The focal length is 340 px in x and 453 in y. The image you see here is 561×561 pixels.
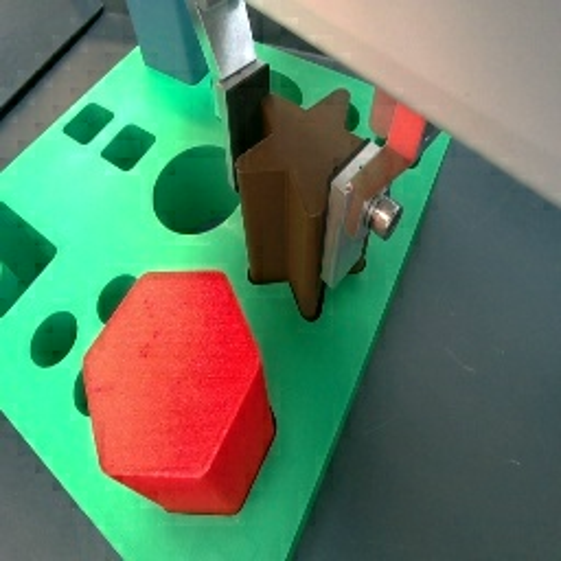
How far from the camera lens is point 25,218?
18.2 centimetres

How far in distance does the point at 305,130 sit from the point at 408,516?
0.467 feet

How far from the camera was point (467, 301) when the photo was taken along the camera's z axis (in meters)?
0.209

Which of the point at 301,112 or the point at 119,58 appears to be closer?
the point at 301,112

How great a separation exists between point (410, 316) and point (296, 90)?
134 millimetres

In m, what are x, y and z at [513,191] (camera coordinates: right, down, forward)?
(0.172, -0.048, 0.243)

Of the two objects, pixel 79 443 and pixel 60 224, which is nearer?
pixel 79 443

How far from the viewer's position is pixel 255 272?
15.8 centimetres

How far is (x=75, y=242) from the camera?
17.4cm

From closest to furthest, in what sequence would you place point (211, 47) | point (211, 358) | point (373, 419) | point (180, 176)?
point (211, 358), point (211, 47), point (373, 419), point (180, 176)

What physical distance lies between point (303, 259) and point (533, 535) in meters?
0.146

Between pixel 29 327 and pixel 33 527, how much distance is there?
0.261 feet

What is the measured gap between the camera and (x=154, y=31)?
21.6 centimetres

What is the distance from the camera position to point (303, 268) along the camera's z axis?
134 mm

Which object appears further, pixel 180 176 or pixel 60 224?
pixel 180 176

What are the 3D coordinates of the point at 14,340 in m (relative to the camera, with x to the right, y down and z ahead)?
(-0.116, 0.020, 0.151)

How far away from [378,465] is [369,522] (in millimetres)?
21

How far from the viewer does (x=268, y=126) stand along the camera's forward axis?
142mm

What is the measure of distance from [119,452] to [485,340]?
198 millimetres

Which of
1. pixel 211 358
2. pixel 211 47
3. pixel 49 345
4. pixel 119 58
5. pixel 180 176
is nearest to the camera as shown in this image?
pixel 211 358

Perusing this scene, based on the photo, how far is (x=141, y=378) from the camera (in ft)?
0.291

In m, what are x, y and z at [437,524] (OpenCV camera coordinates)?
(0.077, 0.087, 0.160)

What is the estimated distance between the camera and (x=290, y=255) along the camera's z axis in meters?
0.147
